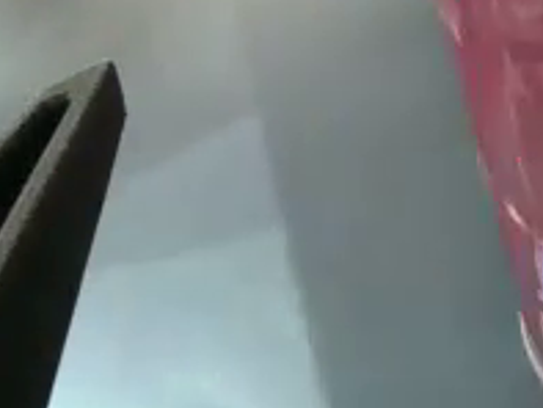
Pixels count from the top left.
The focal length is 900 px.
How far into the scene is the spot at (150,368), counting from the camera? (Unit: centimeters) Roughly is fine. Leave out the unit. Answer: 24
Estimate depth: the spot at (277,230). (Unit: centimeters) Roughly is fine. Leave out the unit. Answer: 26
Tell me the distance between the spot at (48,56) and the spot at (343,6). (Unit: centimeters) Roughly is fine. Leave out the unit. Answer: 10
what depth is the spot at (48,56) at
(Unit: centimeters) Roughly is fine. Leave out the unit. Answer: 32
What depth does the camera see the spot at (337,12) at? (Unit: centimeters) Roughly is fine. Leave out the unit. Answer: 31
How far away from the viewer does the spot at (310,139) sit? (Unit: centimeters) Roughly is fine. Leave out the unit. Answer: 28
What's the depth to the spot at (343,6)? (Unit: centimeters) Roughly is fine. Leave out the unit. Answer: 31
